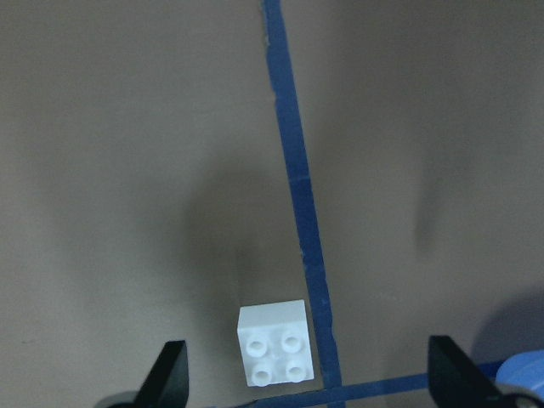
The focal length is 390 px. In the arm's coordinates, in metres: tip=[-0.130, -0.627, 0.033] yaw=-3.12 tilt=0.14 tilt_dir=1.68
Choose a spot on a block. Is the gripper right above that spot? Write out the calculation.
Block: pixel (273, 331)
Spot straight below the gripper: (300, 318)
Error right in the image ≈ -0.012 m
Error up in the image ≈ -0.006 m
Image right, in the arm's axes = (cos(yaw), sin(yaw)) = (cos(-3.12), sin(-3.12)) = (-1.000, -0.022)
Image up, in the arm's axes = (-sin(yaw), cos(yaw)) = (0.022, -1.000)
Move = error right × image right + error up × image up = -0.012 × (-1.000, -0.022) + (-0.006) × (0.022, -1.000) = (0.012, 0.006) m
Target = tip + move = (-0.130, -0.627) + (0.012, 0.006) = (-0.118, -0.621) m
Distance to move = √(0.012² + 0.006²) = 0.013 m
Lined up (within 0.02 m)? 0.013 < 0.02, so yes
